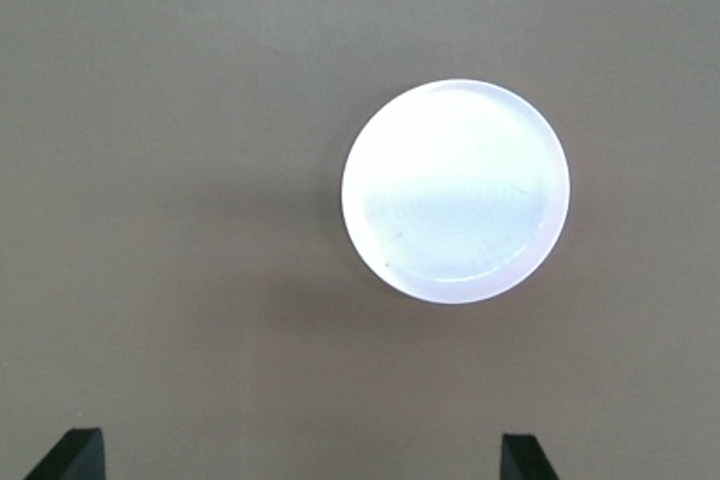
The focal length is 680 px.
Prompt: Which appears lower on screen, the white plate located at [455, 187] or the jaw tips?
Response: the jaw tips

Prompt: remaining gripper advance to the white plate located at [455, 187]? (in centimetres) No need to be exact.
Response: 40

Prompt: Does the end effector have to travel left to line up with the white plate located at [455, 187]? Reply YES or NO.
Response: NO

